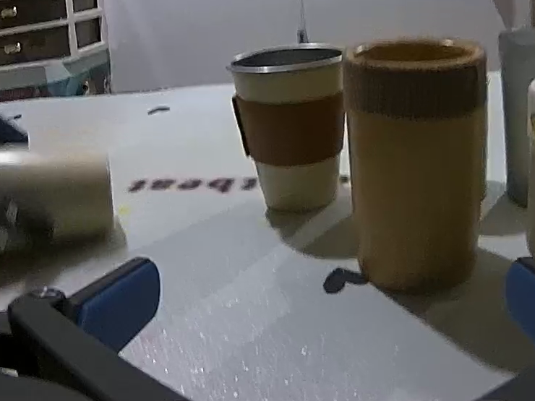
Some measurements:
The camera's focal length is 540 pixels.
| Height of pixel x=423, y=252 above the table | 1 inch |
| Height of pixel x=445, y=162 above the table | 3 inches |
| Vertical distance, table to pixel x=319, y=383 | 0 inches |
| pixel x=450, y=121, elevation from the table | 4 inches |
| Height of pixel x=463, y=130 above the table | 3 inches |
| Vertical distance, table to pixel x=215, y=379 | 0 inches |
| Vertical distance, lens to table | 7 inches |
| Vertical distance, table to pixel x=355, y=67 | 4 inches |
